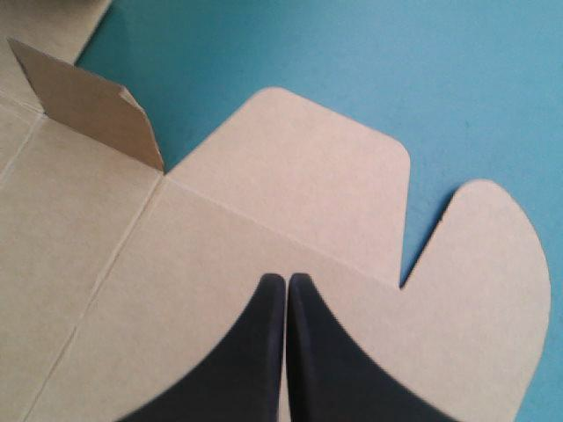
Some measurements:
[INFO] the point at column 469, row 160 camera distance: 12.4 inches
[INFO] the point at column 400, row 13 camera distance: 13.1 inches
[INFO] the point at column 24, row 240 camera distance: 11.7 inches
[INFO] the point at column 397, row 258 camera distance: 11.9 inches
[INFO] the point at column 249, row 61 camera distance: 12.8 inches
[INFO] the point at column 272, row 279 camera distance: 4.5 inches
